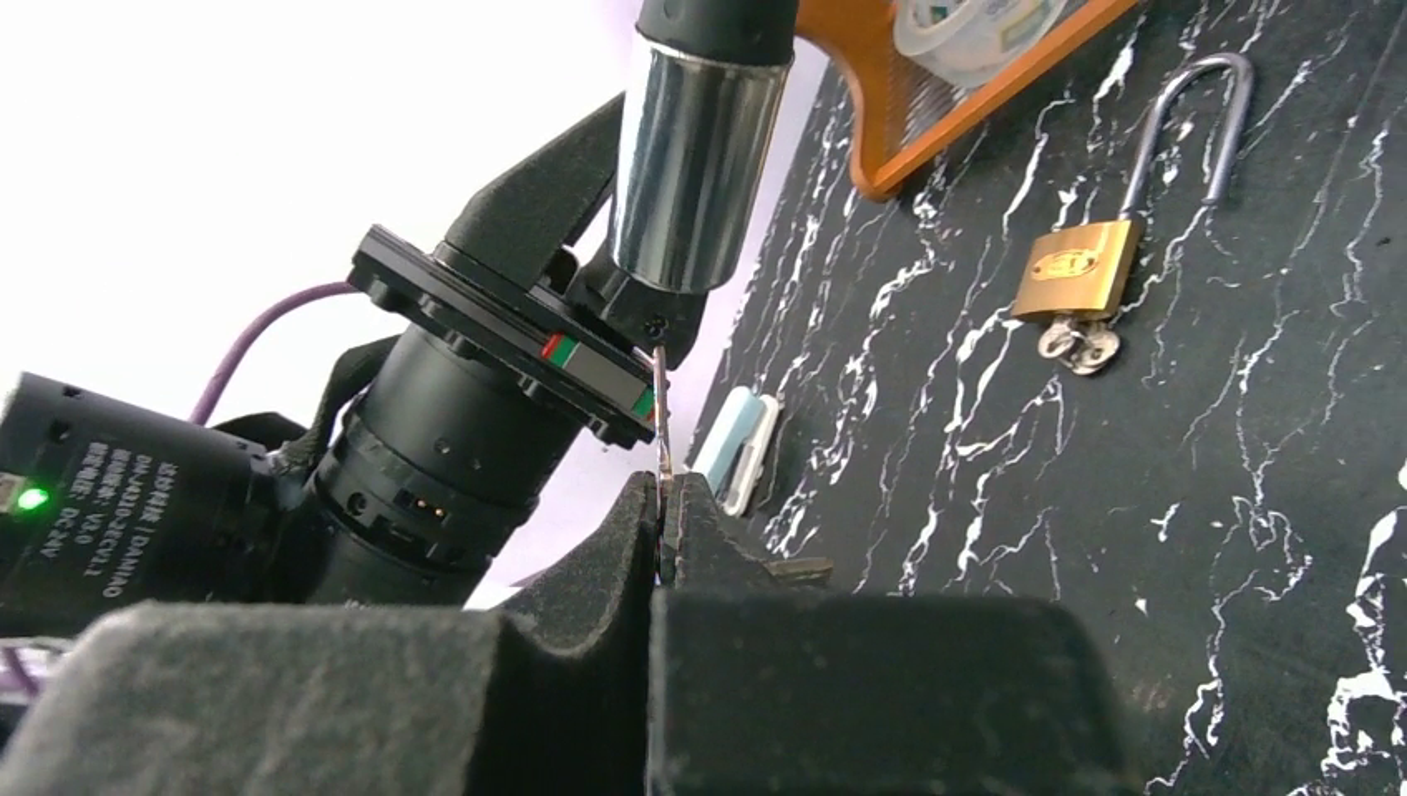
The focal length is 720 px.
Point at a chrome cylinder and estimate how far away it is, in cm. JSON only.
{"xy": [701, 103], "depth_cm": 10.6}
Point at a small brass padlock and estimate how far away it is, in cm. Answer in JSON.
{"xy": [1082, 256], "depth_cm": 34.8}
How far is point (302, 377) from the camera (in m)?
0.662
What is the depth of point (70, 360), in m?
0.605
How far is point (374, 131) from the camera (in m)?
0.647
